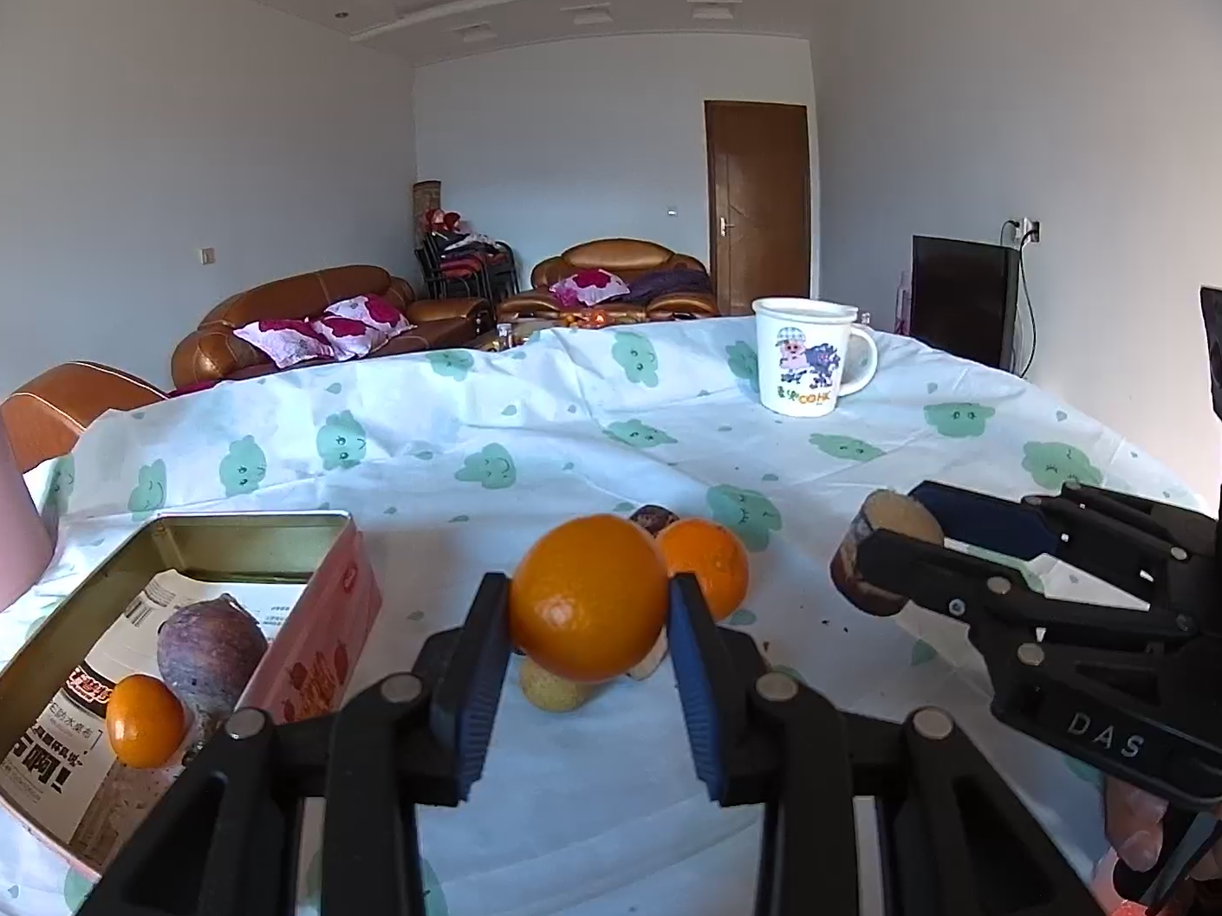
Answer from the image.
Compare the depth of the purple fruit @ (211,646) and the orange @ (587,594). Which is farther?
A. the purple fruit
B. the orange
A. the purple fruit
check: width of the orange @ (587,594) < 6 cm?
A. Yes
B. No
A. Yes
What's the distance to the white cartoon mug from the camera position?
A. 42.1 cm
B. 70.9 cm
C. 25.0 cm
A. 42.1 cm
